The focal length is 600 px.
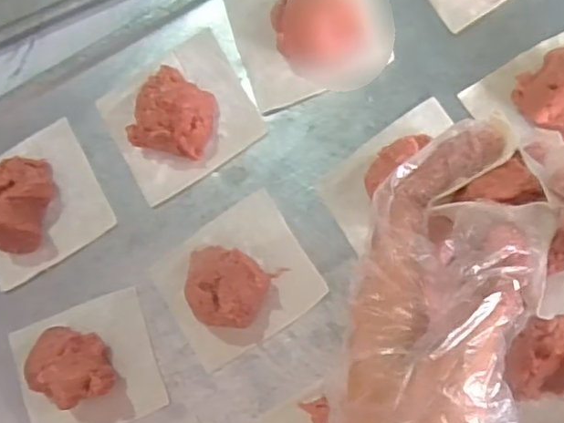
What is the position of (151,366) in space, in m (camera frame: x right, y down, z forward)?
(-0.076, 0.093, 0.359)

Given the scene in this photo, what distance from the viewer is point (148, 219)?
0.38 metres

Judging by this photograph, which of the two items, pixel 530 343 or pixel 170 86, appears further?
pixel 170 86

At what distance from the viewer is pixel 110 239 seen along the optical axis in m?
0.38

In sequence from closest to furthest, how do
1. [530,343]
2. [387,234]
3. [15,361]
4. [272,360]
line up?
[387,234]
[530,343]
[272,360]
[15,361]

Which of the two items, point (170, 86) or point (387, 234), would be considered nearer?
point (387, 234)

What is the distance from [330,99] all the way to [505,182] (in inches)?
6.63

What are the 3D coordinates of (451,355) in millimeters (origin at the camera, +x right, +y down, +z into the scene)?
(55, 46, 186)

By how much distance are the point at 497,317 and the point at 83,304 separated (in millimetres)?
266

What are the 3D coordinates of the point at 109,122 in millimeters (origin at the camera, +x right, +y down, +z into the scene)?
(-104, -53, 387)

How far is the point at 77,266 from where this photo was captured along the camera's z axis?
1.252 feet

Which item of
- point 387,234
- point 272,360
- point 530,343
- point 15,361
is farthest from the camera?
point 15,361

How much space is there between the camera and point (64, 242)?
0.38 metres

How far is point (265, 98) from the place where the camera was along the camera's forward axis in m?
0.37

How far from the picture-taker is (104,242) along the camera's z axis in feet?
1.24

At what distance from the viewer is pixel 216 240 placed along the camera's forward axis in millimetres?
360

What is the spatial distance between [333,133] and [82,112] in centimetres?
15.8

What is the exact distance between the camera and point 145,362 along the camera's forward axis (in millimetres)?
360

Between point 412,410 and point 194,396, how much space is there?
19.1 cm

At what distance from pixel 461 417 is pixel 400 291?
46mm

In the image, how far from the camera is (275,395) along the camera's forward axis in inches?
13.23

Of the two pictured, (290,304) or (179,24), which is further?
(179,24)

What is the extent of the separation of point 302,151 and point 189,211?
7.7 cm
